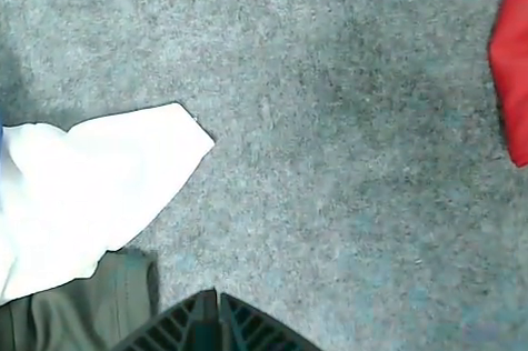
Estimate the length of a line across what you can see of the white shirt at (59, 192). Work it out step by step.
Real size ~ 7.8 cm
Opposite edges: (2, 141), (119, 247)
Size in pixels = sqrt((119 - 2)**2 + (247 - 141)**2) = 158 px
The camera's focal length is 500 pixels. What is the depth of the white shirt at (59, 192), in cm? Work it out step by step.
Depth = focal length * real size / size in pixels = 500 * 7.8 / 158 = 24.7 cm
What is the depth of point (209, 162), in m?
0.266
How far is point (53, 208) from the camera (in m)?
0.254
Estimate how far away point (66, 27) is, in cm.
27.1
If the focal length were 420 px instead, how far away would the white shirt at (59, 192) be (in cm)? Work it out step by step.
Depth = focal length * real size / size in pixels = 420 * 7.8 / 158 = 20.7 cm
